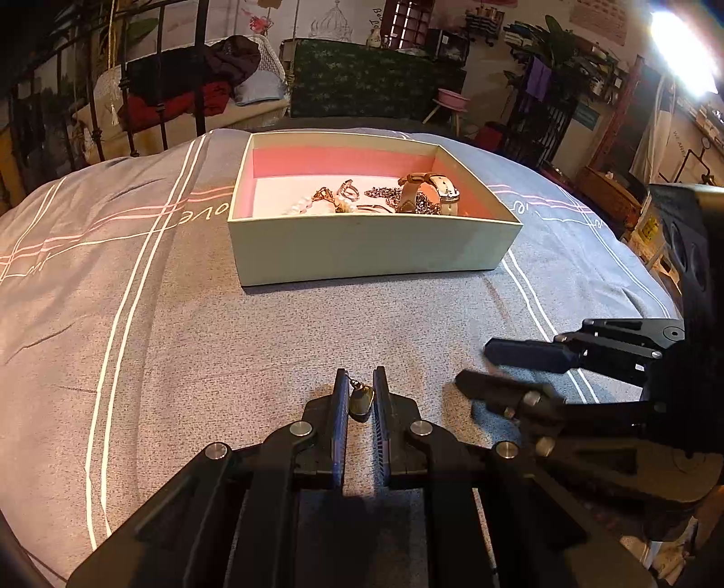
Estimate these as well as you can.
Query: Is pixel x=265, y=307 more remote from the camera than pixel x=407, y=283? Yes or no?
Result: no
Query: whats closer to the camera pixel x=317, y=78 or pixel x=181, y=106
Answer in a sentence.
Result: The nearer to the camera, of pixel x=317, y=78 and pixel x=181, y=106, is pixel x=181, y=106.
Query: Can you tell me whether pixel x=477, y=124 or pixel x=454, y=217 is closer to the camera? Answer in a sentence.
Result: Between pixel x=477, y=124 and pixel x=454, y=217, the lens is nearest to pixel x=454, y=217.
